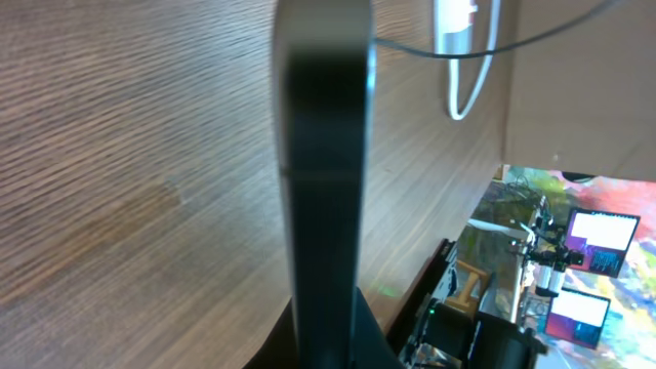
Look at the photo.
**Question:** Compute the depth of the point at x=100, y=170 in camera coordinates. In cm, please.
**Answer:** ~14.5 centimetres

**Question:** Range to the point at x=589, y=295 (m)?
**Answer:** ~2.310 metres

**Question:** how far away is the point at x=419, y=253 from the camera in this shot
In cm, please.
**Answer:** ~49.6 centimetres

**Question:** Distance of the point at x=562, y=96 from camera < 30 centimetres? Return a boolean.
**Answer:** false

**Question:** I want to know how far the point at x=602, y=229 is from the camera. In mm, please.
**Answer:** ~2030 millimetres

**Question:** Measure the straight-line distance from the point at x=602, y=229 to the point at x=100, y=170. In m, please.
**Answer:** ~2.613 metres

